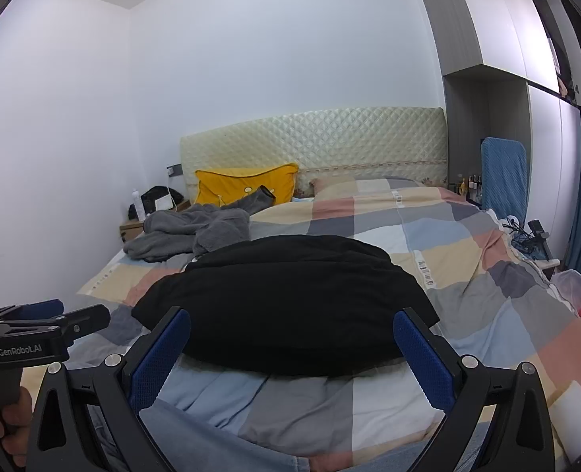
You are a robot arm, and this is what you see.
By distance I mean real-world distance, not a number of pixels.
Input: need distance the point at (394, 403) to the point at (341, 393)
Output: 8.8 centimeters
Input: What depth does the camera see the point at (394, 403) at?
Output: 28.5 centimeters
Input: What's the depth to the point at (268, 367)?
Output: 35.5 centimeters
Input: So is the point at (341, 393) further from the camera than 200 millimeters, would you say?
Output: Yes
